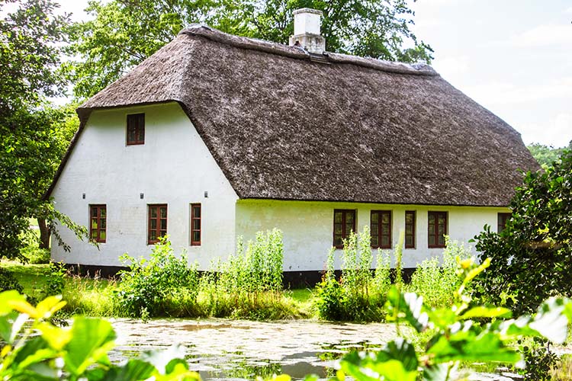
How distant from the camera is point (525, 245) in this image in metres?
7.09

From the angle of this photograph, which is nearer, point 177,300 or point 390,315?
point 390,315

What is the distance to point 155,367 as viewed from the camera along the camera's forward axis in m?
1.31

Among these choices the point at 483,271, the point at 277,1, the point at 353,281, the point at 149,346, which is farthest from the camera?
the point at 277,1

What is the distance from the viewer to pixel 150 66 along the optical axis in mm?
23141

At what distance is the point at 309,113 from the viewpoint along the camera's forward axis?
76.2 ft

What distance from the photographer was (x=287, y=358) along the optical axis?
1052 centimetres

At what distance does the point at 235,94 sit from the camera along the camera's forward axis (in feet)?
72.4

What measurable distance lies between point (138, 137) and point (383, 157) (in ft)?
22.9

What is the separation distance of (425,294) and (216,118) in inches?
355

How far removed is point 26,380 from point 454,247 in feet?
41.2

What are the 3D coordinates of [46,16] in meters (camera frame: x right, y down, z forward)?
(-8.08, -5.87, 27.61)

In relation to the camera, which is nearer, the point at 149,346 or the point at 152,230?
the point at 149,346

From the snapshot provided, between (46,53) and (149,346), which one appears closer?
(149,346)

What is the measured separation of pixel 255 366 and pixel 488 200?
55.7ft

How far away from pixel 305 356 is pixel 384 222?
13095 millimetres

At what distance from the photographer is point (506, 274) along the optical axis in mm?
7051

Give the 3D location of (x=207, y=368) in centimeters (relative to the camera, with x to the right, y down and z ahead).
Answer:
(-93, 213, 980)

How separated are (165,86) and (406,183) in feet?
23.9

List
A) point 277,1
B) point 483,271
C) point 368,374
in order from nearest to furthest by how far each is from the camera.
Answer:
point 368,374 → point 483,271 → point 277,1

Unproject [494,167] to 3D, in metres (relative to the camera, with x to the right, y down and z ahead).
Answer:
(6.95, -0.78, 27.33)

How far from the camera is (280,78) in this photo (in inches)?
949

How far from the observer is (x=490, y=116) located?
102 ft
